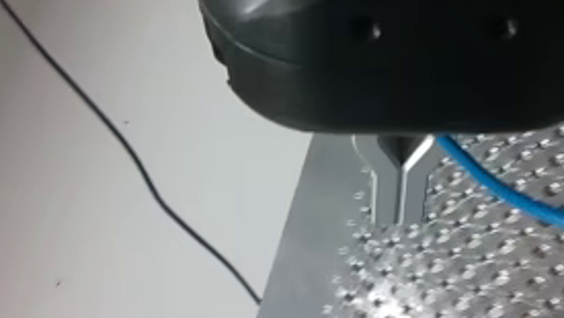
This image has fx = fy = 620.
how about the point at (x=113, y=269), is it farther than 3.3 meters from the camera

Nope.

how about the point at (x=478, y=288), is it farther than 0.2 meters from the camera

Yep.

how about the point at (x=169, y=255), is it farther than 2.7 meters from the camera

Nope.

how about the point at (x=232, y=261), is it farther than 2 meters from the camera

Nope.

